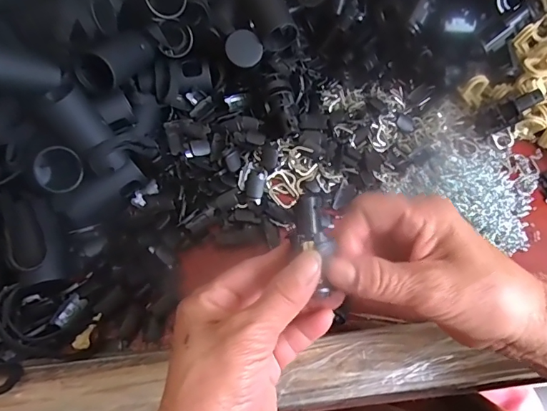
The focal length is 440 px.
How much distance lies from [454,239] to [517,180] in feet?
0.684

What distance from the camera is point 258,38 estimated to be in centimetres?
36.4

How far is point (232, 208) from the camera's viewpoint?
35.2 cm

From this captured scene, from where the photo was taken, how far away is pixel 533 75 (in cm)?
38.4

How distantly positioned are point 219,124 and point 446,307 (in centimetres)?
23.9

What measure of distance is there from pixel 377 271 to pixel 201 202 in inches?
7.01

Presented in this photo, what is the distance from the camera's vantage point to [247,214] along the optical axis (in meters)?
0.348

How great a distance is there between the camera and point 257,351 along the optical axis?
0.637ft

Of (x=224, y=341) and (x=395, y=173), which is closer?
(x=224, y=341)

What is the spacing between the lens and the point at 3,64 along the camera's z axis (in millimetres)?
295

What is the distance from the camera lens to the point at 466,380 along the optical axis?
0.289 m

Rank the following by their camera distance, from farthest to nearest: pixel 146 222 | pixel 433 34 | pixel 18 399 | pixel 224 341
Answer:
1. pixel 433 34
2. pixel 146 222
3. pixel 18 399
4. pixel 224 341

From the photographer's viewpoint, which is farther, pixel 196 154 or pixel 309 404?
pixel 196 154

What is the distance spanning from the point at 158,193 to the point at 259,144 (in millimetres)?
90

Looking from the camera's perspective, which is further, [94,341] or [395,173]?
[395,173]

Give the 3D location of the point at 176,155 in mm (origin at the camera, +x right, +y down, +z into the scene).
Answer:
(-77, -39, 354)

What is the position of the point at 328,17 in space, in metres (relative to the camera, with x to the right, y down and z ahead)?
(0.052, -0.178, 0.417)

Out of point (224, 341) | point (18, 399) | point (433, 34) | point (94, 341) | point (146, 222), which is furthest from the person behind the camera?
point (433, 34)

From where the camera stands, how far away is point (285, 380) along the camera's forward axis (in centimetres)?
28.7

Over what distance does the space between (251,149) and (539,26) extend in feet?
1.006

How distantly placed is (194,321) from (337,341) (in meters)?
0.121

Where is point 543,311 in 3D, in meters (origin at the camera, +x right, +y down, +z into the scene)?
(0.126, 0.050, 0.202)

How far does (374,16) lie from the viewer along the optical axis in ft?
1.399
